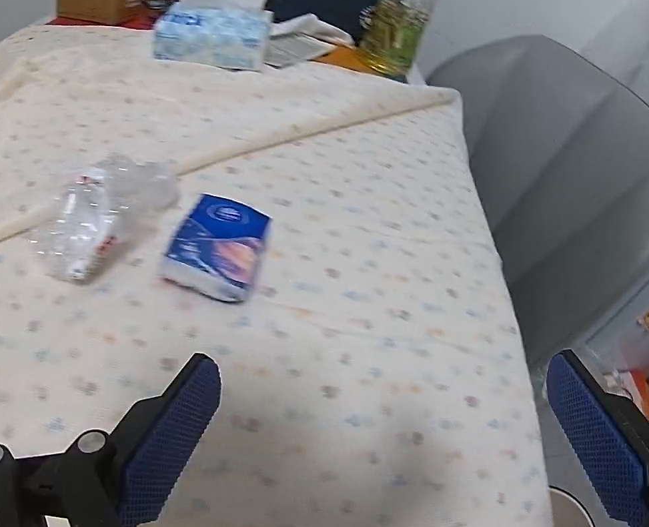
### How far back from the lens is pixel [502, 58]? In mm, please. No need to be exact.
Around 577 millimetres

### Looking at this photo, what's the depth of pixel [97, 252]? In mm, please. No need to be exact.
Around 210 millimetres

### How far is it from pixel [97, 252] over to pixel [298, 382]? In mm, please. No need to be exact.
Around 136 millimetres

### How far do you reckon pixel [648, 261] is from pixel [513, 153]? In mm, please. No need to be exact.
Around 291 millimetres

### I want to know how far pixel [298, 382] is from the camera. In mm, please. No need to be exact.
Around 219 millimetres

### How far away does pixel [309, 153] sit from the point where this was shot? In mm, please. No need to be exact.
Around 369 millimetres

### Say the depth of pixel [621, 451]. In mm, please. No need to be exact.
Around 60 millimetres

